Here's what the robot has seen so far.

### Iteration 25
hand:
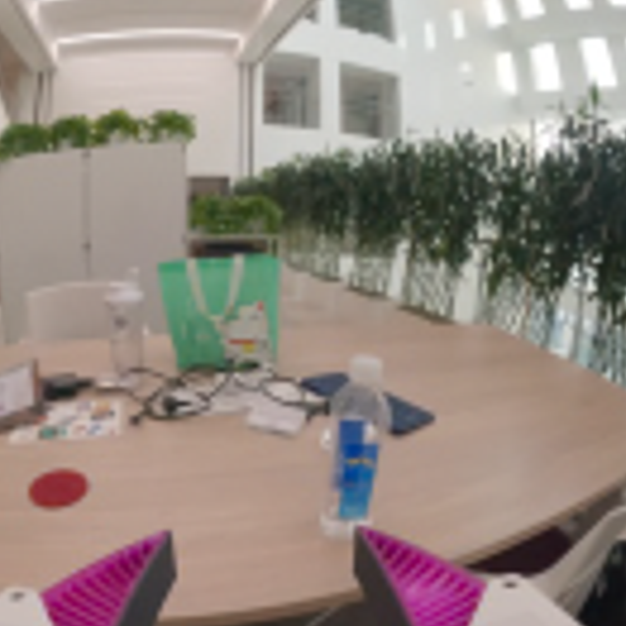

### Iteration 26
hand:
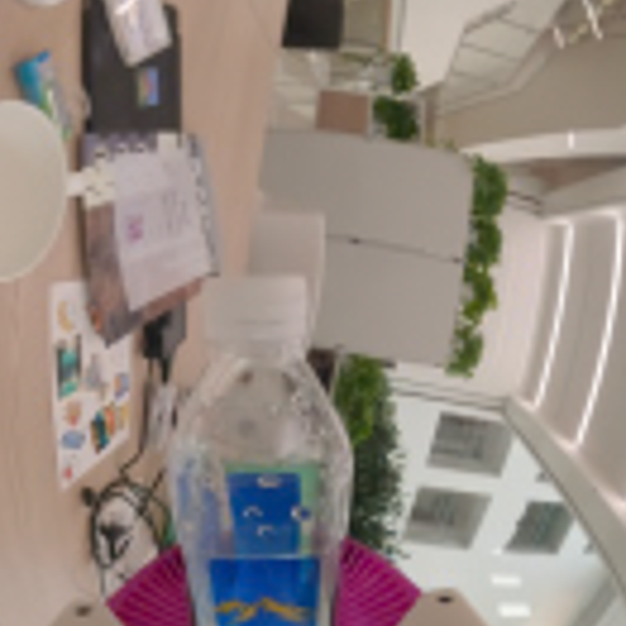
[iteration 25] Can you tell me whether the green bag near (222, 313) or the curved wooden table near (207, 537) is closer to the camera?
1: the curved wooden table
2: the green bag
1: the curved wooden table

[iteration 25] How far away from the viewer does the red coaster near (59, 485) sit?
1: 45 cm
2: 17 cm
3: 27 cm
1: 45 cm

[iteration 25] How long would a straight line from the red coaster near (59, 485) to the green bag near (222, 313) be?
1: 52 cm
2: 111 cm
1: 52 cm

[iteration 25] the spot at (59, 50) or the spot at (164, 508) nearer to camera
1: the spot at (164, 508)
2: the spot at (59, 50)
1: the spot at (164, 508)

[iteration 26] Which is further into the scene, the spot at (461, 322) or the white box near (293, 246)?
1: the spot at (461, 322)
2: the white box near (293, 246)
1: the spot at (461, 322)

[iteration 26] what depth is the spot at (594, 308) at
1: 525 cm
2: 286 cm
1: 525 cm

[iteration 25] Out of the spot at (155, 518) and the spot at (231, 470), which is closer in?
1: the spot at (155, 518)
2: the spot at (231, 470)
1: the spot at (155, 518)

